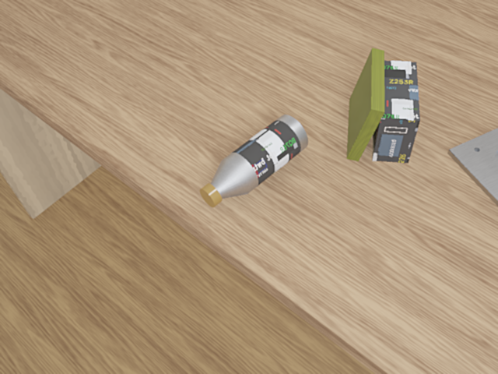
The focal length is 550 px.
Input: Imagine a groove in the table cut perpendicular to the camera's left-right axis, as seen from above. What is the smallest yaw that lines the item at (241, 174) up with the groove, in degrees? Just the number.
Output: 51
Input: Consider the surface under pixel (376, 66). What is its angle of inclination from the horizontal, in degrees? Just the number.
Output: 11
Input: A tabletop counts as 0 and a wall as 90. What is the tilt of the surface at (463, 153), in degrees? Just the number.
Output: 0
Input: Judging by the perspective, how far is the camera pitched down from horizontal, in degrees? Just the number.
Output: 53
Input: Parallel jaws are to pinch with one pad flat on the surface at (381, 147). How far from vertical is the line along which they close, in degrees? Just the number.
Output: 90
